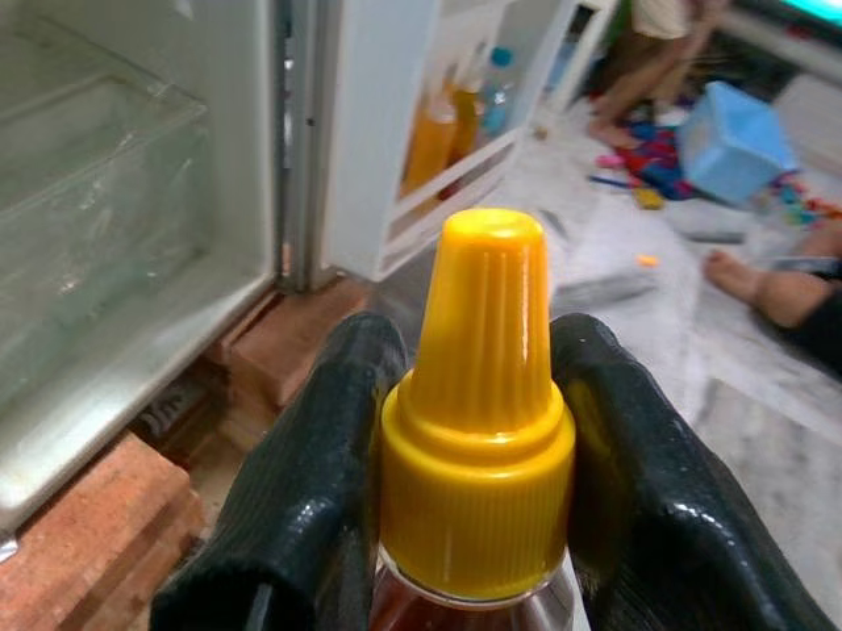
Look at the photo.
Before I pick it up, is the yellow cap wider than 1.1 cm?
Answer: yes
What's the camera's distance to the blue-capped bottle? [centimeters] Roughly is fine.
Answer: 72 cm
Distance of the blue-capped bottle relative to the yellow cap? [centimeters] Roughly is fine.
Answer: 73 cm
Could you estimate how far the yellow cap is from the camera? [centimeters] Roughly is fine.
Answer: 6 cm
Sanity check: how long is the yellow cap really? [centimeters] Roughly is fine.
Answer: 5 cm
